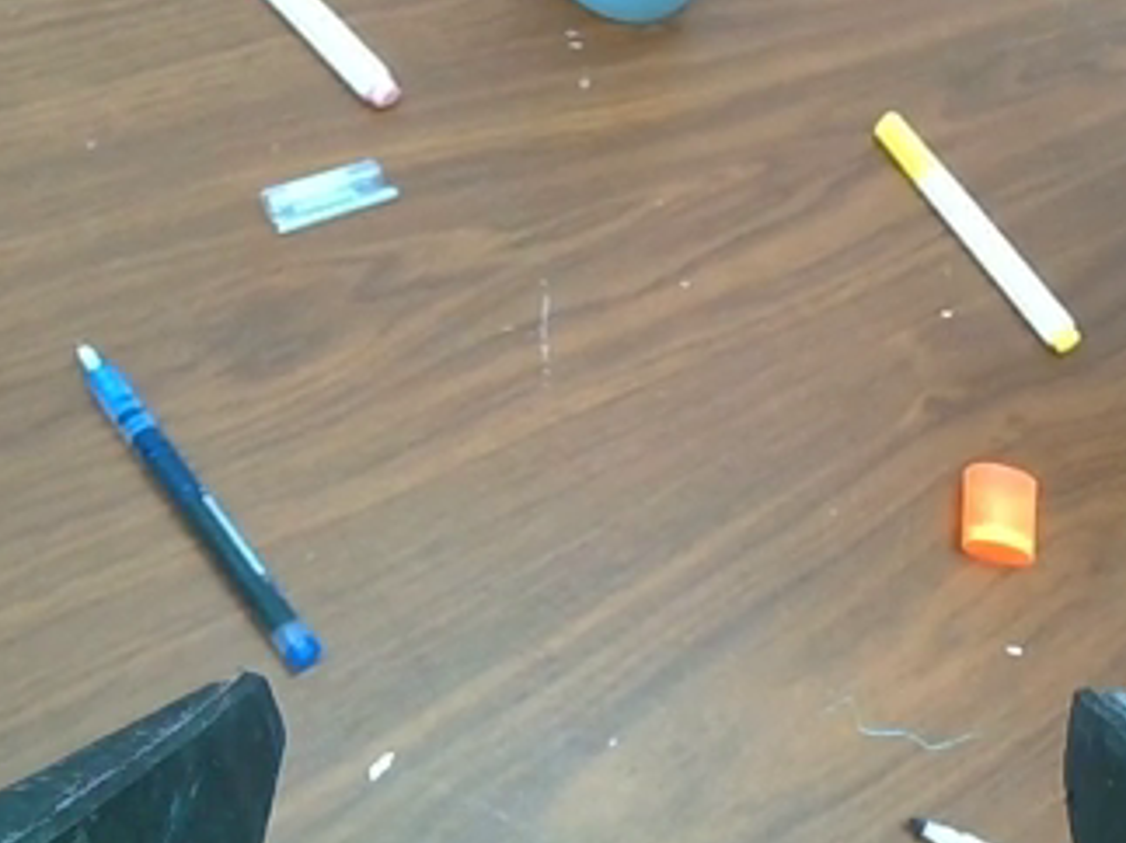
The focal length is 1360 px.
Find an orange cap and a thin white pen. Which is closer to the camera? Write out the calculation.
Orange cap: at (991, 492), depth ≈ 47.6 cm
Thin white pen: at (1002, 259), depth ≈ 54.3 cm
Compare the depths: 47.6 < 54.3
Closer: orange cap
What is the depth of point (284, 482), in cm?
40.9
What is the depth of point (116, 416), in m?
0.40
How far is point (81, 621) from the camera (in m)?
0.37
